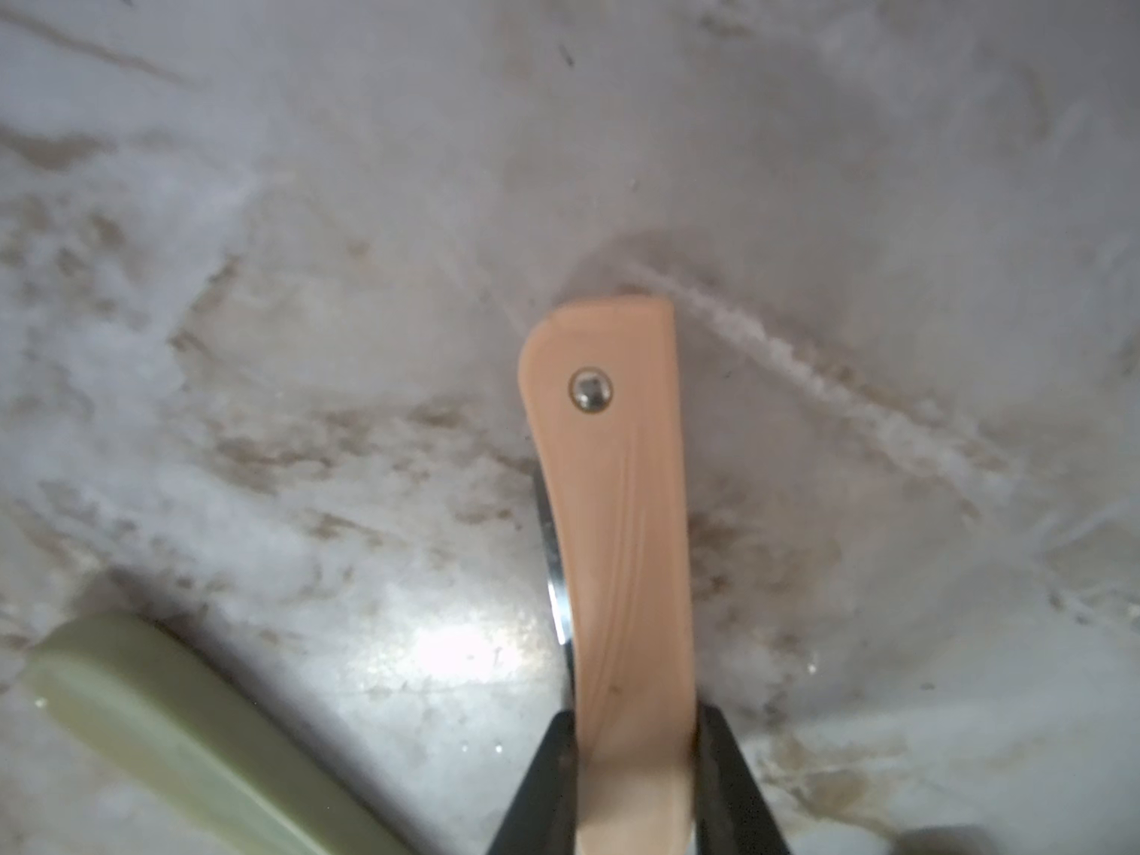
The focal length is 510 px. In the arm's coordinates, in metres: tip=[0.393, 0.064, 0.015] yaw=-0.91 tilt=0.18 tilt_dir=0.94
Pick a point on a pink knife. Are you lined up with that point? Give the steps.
Pink knife: pixel (613, 547)
Where the gripper would land: (641, 739)
Gap right in the picture ≈ -0.004 m
Gap up in the picture ≈ 0.041 m
Picture right, in the arm's axes = (cos(yaw), sin(yaw)) = (cos(-0.91), sin(-0.91)) = (0.614, -0.790)
Picture up, in the arm's axes = (-sin(yaw), cos(yaw)) = (0.790, 0.614)
Move = gap right * picture right + gap up * picture up = -0.004 * (0.614, -0.790) + 0.041 * (0.790, 0.614) = (0.030, 0.028) m
New position = tip + move = (0.393, 0.064) + (0.030, 0.028) = (0.423, 0.092) m
Length of the move = sqrt(0.030^2 + 0.028^2) = 0.041 m
Lined up (within 0.02 m)? 0.041 >= 0.02, so no
